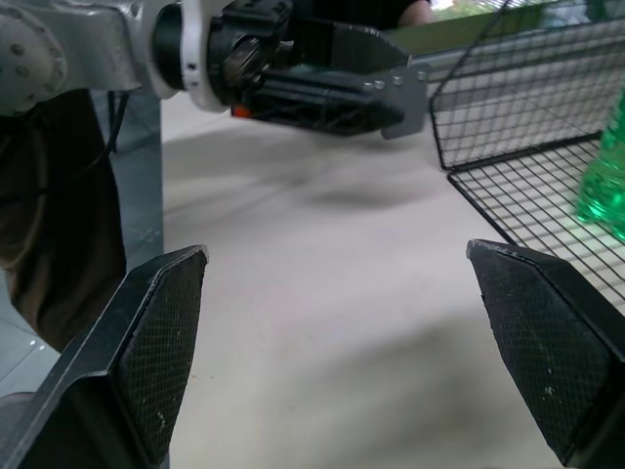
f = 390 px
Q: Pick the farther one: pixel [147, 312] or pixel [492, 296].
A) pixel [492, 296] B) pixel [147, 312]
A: A)
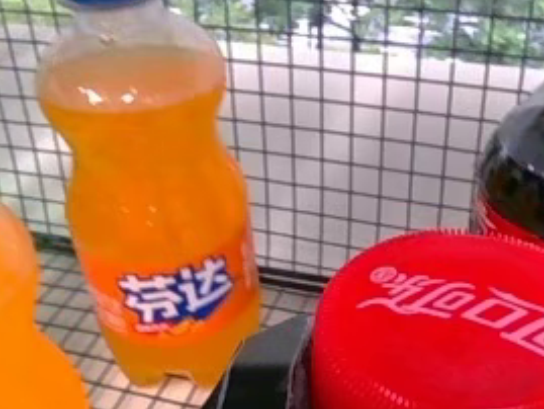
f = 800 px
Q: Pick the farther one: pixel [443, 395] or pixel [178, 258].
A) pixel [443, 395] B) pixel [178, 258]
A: B)
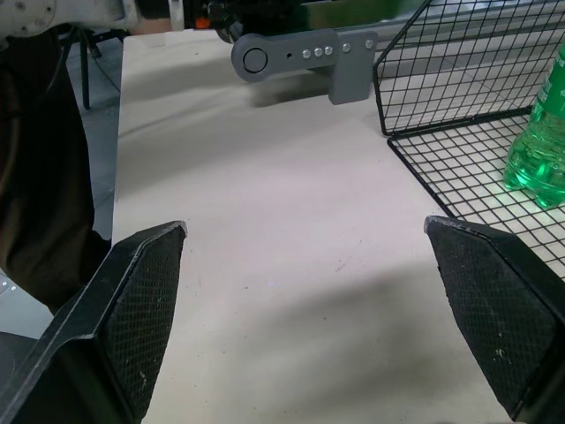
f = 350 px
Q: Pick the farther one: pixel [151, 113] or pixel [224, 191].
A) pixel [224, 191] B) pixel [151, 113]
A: B)
